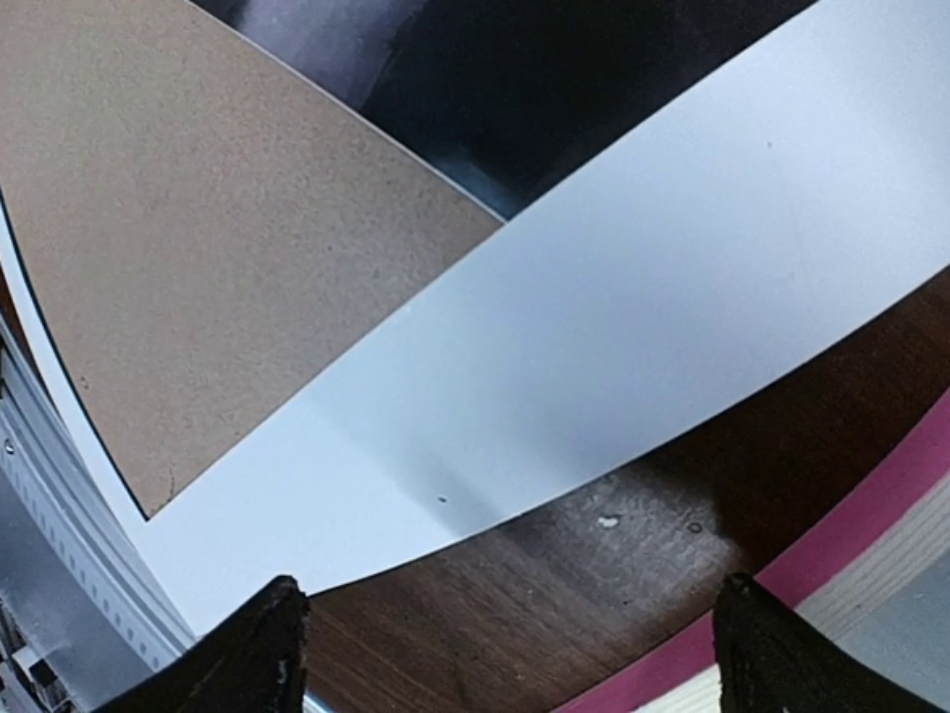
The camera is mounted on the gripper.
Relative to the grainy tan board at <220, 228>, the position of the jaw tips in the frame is lower.
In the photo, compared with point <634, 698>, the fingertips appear higher.
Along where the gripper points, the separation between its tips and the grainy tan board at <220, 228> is 0.061 meters.
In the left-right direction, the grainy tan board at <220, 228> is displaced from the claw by 0.073 meters left.
